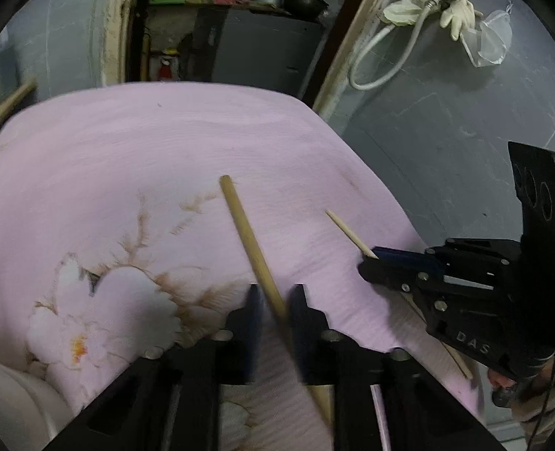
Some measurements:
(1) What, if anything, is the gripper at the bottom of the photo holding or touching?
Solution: It doesn't appear to be holding anything, though a thin tan stick lies just beyond and partly behind its dark, blurry fingers.
(2) Is the point at x=441, y=299 at a shallower depth than the white hose at x=401, y=62?
Solution: yes
(3) Estimate depth: the pink floral cloth at x=162, y=150. Answer in meters. Leave out the unit.
Solution: 0.155
(4) Let me know the depth of the thicker chopstick at x=247, y=236. Answer in meters. Leave out the unit.
Solution: 0.136
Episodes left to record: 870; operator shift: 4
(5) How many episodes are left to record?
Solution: There are 870 episodes left to record.
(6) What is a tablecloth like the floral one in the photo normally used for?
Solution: It is normally used to cover and protect a table.
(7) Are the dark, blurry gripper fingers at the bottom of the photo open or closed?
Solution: They look nearly or fully closed, with their dark tips close together.
